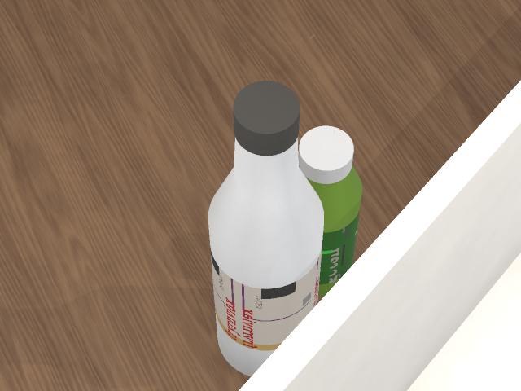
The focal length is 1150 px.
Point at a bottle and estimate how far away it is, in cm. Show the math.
Location: (264, 230)
Edge pixels: (209, 228), (322, 228)
Size in the image = 322 - 209 = 113 px
True size: about 5.8 cm
Distance from the camera = focal length * true size / size in the image = 1150 * 5.8 / 113 = 59.0 cm
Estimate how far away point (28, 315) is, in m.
0.717
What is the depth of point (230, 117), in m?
0.800
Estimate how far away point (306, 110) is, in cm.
80.3
